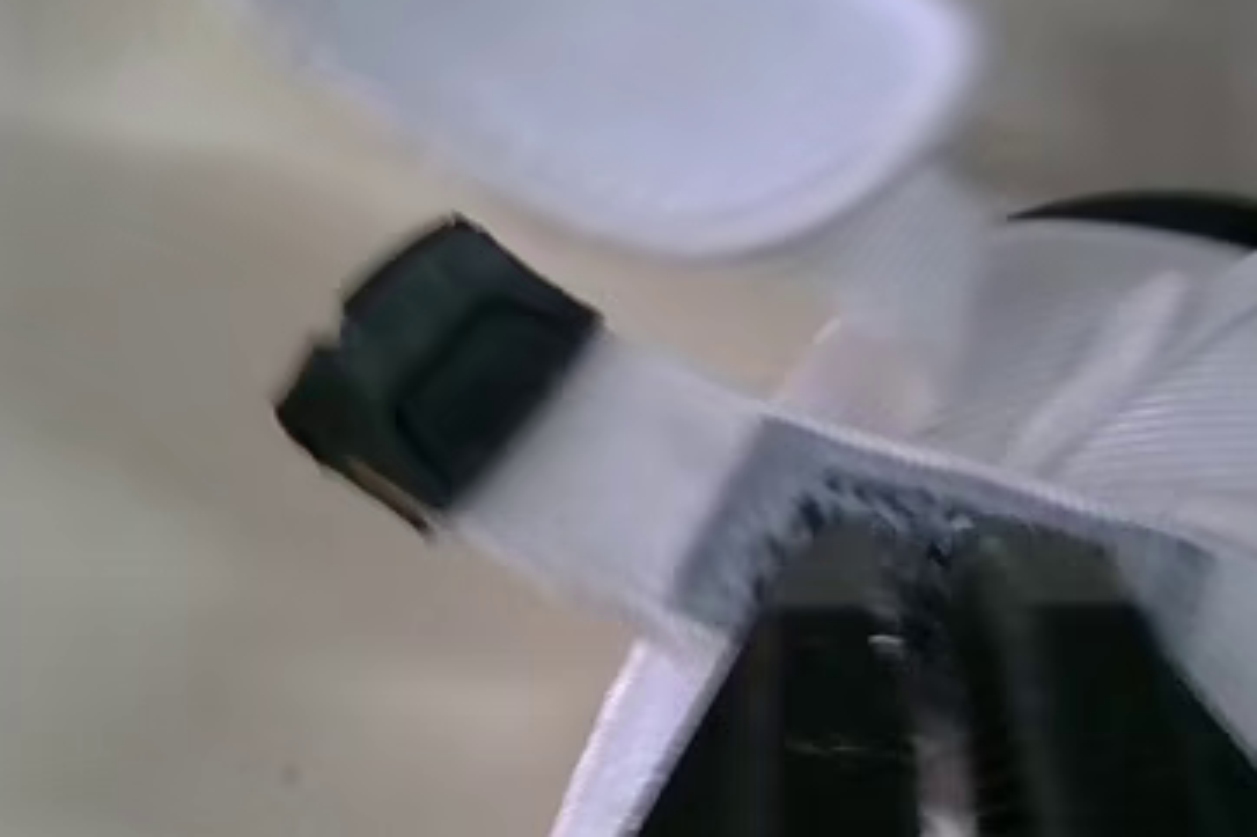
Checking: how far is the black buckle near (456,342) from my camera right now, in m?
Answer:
The black buckle near (456,342) sits about 0.103 m away.
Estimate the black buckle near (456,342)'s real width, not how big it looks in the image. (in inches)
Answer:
Somewhere near 0.6 in.
